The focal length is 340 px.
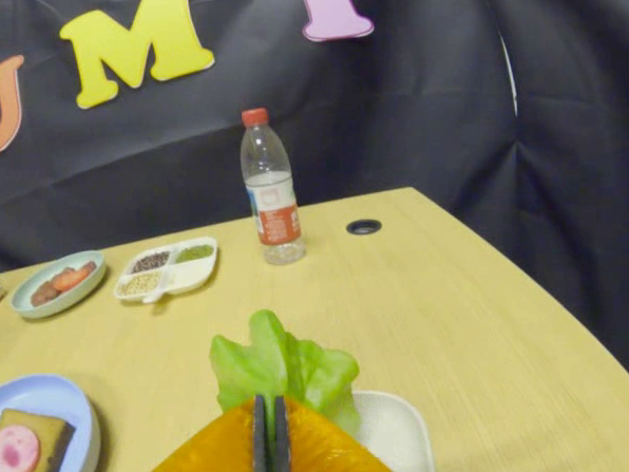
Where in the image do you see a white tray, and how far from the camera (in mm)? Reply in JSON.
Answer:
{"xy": [397, 432], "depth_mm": 189}

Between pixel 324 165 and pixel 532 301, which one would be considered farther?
pixel 324 165

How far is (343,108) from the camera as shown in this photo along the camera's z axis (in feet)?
2.426

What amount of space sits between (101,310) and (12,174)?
0.626 metres

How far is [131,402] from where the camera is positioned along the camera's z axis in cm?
25.0

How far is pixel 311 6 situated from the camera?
608 mm

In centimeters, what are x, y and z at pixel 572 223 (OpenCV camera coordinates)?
(61.1, -4.4, 62.4)

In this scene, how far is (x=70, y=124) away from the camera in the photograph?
0.625 m

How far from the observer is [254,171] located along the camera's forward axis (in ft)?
1.390

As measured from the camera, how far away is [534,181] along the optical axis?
0.728 m

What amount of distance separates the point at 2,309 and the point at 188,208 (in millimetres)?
517

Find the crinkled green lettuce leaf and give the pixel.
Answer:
[286, 367]

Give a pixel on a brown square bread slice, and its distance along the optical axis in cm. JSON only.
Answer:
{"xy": [49, 432], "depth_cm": 17.3}

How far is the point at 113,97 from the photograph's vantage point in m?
0.630

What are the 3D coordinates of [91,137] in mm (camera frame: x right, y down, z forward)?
(-525, -281, 652)

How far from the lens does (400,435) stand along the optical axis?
186 millimetres

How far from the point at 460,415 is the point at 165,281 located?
16.43 inches

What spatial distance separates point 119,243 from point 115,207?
0.109 meters

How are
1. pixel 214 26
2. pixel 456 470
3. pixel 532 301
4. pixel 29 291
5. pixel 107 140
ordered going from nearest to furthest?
pixel 456 470 → pixel 532 301 → pixel 29 291 → pixel 214 26 → pixel 107 140

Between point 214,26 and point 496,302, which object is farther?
point 214,26
